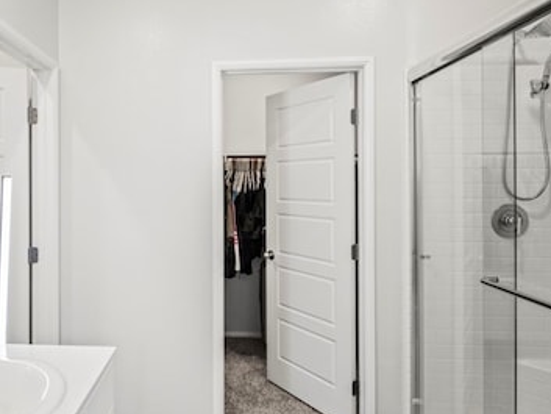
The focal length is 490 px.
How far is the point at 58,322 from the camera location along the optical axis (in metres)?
2.49

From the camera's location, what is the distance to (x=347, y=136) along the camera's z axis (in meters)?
2.75

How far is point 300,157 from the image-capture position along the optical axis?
302 cm

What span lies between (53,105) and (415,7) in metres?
1.95

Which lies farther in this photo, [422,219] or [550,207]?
[422,219]

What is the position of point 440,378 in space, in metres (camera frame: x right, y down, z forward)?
(0.74, 0.79, 2.45)

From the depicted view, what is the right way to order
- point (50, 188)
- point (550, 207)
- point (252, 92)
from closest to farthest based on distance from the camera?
point (550, 207) < point (50, 188) < point (252, 92)

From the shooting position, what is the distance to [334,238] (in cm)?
283

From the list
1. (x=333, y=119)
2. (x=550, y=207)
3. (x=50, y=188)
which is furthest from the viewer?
(x=333, y=119)

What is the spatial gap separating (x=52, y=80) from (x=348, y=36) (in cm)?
157

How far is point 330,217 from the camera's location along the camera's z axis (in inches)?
112

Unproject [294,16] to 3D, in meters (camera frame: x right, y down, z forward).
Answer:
(0.09, -1.00, 2.58)

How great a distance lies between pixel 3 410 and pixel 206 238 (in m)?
1.46

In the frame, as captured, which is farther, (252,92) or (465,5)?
(252,92)

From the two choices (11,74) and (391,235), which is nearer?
(11,74)

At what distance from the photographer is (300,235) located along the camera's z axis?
306 centimetres

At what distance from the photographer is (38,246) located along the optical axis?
7.77ft

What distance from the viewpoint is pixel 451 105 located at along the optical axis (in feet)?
7.66

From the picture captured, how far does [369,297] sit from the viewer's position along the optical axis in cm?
268

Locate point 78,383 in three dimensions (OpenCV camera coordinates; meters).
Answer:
(-0.53, 0.48, 1.25)

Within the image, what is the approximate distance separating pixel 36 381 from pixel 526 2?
1.93m

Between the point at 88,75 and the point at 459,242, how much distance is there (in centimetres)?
200

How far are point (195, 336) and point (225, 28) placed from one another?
165 centimetres
